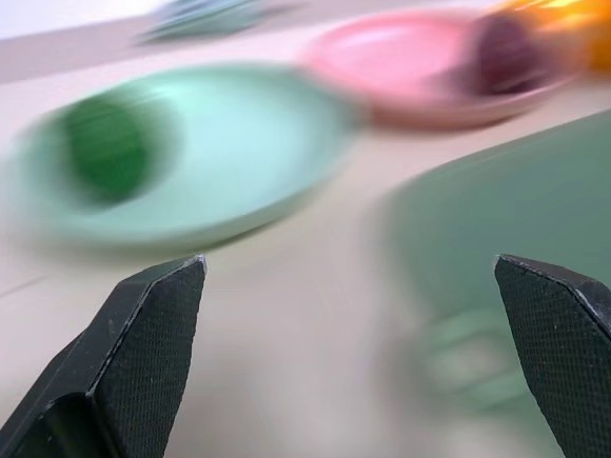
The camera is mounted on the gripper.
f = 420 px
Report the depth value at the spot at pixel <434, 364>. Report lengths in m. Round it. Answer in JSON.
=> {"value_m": 0.14}
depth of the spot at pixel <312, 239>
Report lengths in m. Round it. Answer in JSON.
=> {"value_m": 0.20}
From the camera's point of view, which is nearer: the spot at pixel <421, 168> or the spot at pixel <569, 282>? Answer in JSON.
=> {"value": "spot at pixel <569, 282>"}
